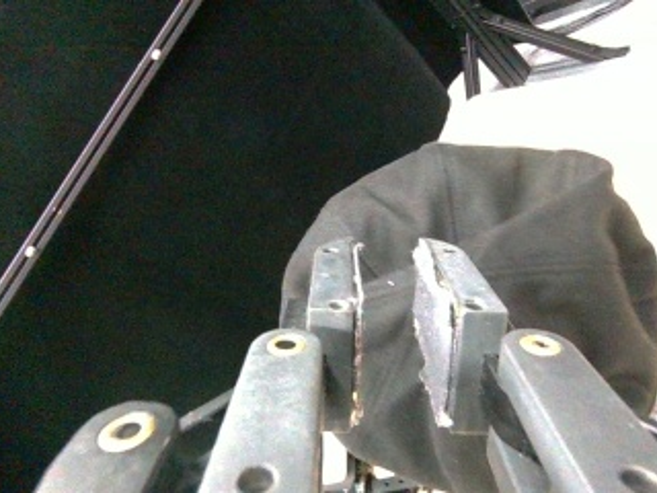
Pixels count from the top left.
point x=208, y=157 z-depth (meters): 1.2
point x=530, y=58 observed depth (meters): 1.6
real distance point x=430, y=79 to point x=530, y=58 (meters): 0.4
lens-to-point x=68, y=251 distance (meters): 1.1
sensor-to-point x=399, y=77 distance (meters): 1.4
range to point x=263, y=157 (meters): 1.3
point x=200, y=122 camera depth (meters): 1.2
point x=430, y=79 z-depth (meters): 1.5
